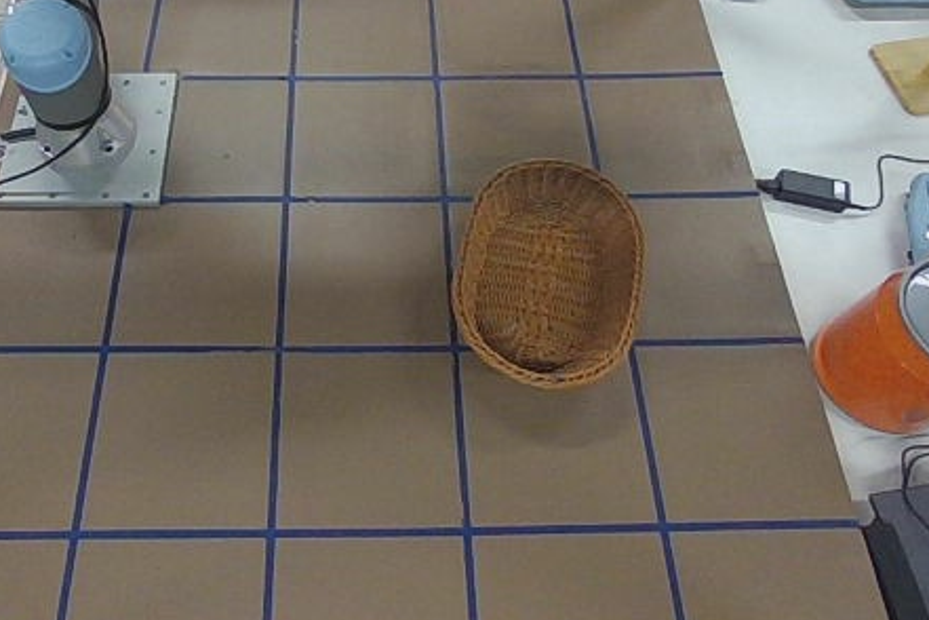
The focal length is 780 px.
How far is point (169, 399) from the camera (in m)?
1.032
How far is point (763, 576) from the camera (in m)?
0.915
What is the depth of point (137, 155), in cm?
120.7
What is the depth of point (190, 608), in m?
0.908
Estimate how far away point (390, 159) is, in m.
1.219
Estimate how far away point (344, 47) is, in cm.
133.3
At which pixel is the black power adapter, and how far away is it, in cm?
(795, 188), 125.3 cm
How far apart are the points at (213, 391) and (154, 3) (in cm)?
73.6
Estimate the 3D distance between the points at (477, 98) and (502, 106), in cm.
4.3
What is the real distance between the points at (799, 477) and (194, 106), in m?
1.012
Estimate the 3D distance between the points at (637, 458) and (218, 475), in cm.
53.0
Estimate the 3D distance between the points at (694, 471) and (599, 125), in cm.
54.5
